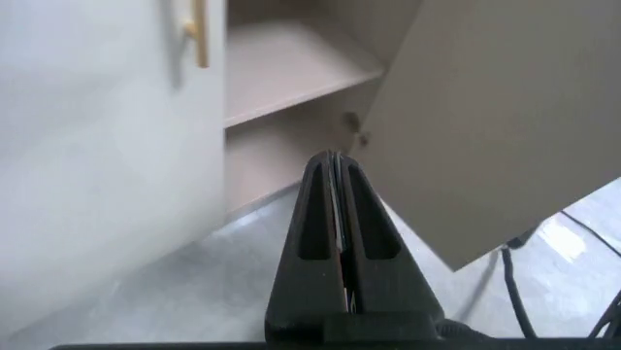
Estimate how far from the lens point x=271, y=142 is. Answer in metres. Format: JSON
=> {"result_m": 0.771}
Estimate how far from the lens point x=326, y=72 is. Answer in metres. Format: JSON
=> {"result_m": 0.567}
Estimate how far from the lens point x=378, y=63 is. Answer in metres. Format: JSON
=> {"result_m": 0.619}
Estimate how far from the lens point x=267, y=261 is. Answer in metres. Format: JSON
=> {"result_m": 0.726}
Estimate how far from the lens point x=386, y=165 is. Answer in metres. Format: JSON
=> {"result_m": 0.730}
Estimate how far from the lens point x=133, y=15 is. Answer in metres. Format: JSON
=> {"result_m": 0.200}
